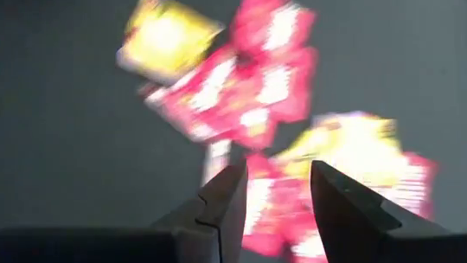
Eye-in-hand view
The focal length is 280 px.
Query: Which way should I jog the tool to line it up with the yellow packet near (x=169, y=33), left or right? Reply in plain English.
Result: To bring the tool in line with the yellow packet near (x=169, y=33), nudge it left.
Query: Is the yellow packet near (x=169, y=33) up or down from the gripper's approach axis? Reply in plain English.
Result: To aim directly at the yellow packet near (x=169, y=33), the end effector must shift, in its own frame, up.
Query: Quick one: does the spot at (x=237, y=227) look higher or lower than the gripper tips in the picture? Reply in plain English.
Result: The spot at (x=237, y=227) is lower in the picture.
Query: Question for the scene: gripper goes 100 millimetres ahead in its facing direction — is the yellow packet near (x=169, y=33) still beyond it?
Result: yes
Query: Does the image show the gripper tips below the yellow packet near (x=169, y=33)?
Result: Yes.
